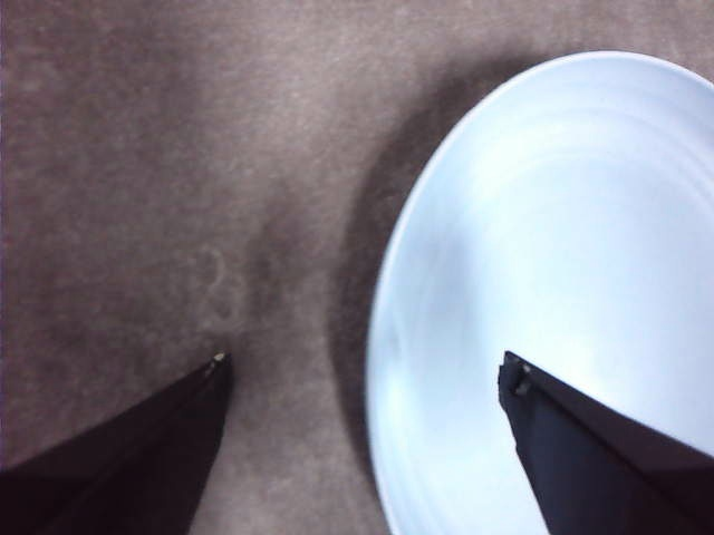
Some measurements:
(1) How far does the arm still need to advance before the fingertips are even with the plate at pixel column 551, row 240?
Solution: About 55 mm, forward only.
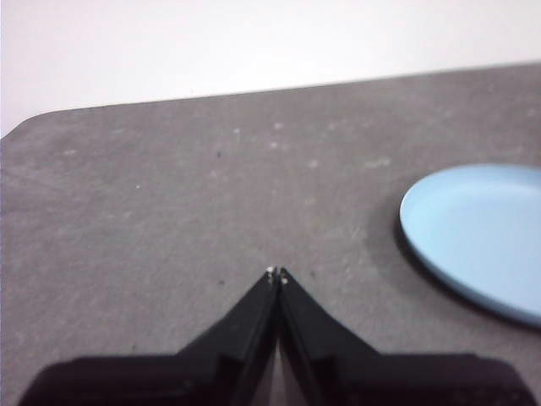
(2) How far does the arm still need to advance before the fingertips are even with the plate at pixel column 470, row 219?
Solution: About 209 mm, forward only.
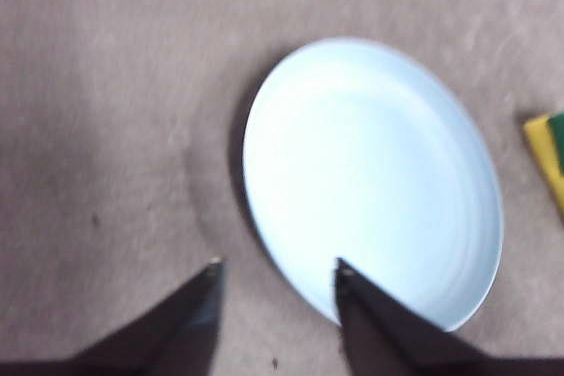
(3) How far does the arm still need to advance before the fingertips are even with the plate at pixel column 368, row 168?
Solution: About 195 mm, forward only.
